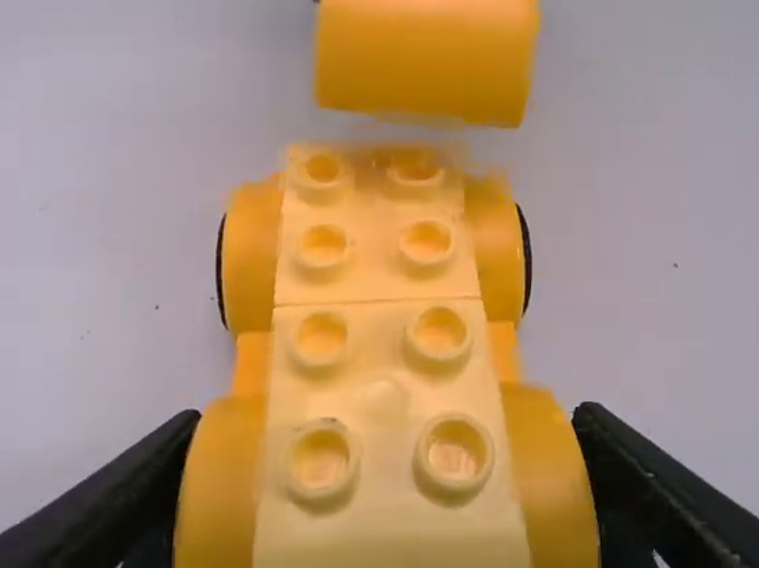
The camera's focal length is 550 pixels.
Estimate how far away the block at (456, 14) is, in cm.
8.2
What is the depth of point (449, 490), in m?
0.066
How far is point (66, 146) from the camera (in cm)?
16.1
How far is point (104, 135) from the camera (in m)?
0.164
